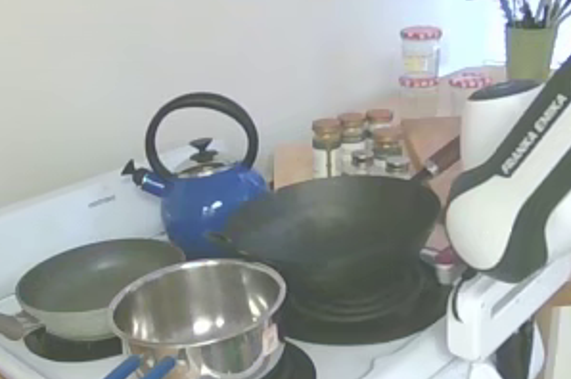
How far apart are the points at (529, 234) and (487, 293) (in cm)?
16.3
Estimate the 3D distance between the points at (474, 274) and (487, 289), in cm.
1.9
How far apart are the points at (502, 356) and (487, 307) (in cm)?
11.7
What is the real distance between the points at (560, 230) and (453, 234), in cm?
8.5
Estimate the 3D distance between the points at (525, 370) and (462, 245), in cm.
27.8
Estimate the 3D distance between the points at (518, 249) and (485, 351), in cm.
19.2
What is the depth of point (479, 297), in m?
0.71
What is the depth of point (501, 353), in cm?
80.7
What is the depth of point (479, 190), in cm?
59.2
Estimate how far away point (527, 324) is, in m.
0.80
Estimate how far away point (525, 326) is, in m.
0.80
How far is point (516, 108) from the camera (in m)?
0.67
